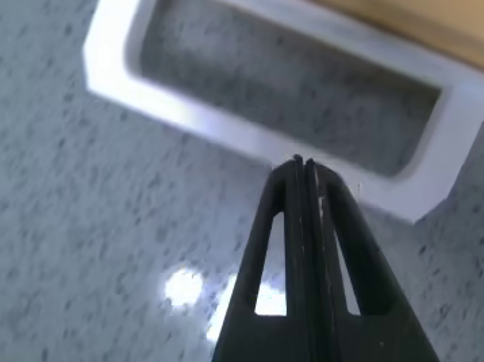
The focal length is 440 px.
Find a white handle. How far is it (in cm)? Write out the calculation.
Location: (408, 193)
Edge pixels: (97, 5), (467, 154)
Size in pixels = sqrt((467 - 97)^2 + (154 - 5)^2) = 399 px
Real size ≈ 14.4 cm
Distance from the camera = focal length * real size / size in pixels = 440 * 14.4 / 399 = 15.9 cm
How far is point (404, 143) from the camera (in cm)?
19.9
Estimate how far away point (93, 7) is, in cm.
20.2
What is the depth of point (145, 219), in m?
0.211
